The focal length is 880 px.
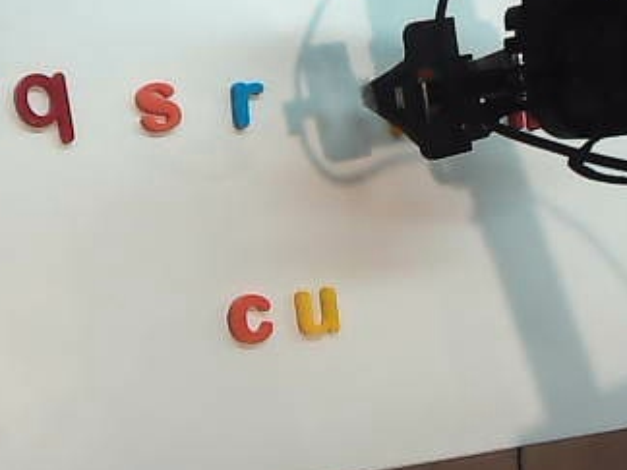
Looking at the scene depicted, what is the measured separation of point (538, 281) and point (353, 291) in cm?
13.0

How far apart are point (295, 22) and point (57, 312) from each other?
0.195 m

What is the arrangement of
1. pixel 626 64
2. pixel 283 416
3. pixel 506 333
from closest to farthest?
pixel 626 64 < pixel 283 416 < pixel 506 333

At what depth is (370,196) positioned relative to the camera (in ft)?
1.560

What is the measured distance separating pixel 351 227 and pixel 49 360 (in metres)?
0.169

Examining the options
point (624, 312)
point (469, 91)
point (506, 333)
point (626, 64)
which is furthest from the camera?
point (624, 312)

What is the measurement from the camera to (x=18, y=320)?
379 millimetres

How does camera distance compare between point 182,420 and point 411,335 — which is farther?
point 411,335

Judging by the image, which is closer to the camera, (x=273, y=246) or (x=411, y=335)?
(x=273, y=246)

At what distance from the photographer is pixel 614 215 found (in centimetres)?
56.5

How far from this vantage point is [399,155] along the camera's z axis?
488 mm

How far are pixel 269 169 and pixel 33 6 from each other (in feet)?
0.450

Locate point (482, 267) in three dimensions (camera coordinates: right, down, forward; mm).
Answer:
(97, 19, 509)

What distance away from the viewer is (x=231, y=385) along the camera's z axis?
0.424m

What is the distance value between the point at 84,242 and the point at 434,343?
20.0 centimetres

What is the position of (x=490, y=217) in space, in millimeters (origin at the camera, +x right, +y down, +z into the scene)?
(103, -10, 515)

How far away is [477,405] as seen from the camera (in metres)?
0.495

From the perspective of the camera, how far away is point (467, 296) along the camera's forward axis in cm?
50.1

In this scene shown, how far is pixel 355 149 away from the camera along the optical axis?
47.3 cm

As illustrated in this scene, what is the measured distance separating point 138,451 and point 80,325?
2.46 inches

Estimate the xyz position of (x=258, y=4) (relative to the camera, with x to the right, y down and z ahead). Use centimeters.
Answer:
(-2.9, -12.0, 45.3)

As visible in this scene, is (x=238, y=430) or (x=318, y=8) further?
(x=318, y=8)

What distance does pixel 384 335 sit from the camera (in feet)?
1.543
